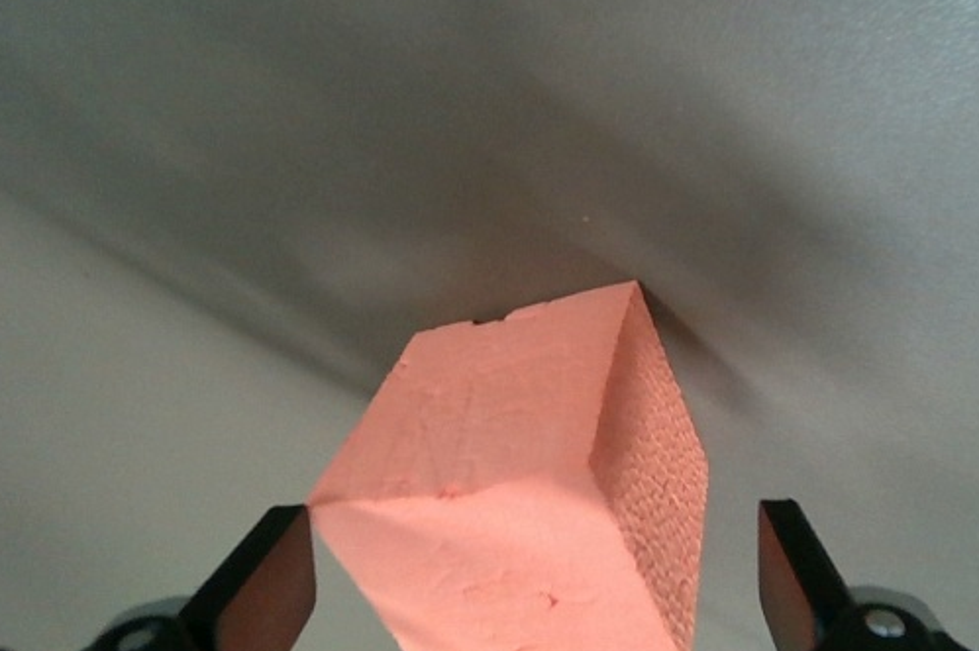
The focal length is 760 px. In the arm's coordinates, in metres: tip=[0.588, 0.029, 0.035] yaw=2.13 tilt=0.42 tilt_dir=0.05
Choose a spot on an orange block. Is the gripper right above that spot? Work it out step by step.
Orange block: at (524, 526)
Spot straight below the gripper: (537, 520)
Gap right in the picture ≈ 0.004 m
Gap up in the picture ≈ 0.023 m
Picture right, in the arm's axes = (cos(yaw), sin(yaw)) = (cos(2.13), sin(2.13)) = (-0.531, 0.848)
Picture up, in the arm's axes = (-sin(yaw), cos(yaw)) = (-0.848, -0.531)
Move = gap right · picture right + gap up · picture up = 0.004 · (-0.531, 0.848) + 0.023 · (-0.848, -0.531) = (-0.022, -0.009) m
Target = tip + move = (0.588, 0.029) + (-0.022, -0.009) = (0.566, 0.020) m
Length of the move = √((-0.022)² + (-0.009)²) = 0.024 m
Lined up (within 0.02 m)? 0.024 ≥ 0.02, so no
